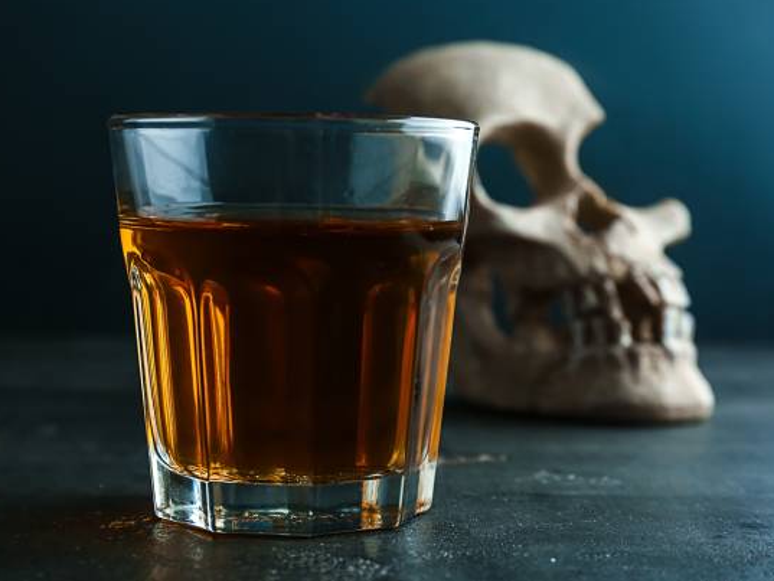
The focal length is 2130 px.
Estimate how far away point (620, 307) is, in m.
0.721
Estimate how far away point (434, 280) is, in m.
0.510
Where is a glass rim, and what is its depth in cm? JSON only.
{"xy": [288, 120], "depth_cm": 47.9}
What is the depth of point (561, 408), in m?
0.710
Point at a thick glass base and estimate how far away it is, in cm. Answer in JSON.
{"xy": [290, 502], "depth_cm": 48.7}
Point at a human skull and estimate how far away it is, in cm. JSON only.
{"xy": [555, 253], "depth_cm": 71.9}
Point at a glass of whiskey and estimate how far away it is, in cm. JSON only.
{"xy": [291, 310], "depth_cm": 48.5}
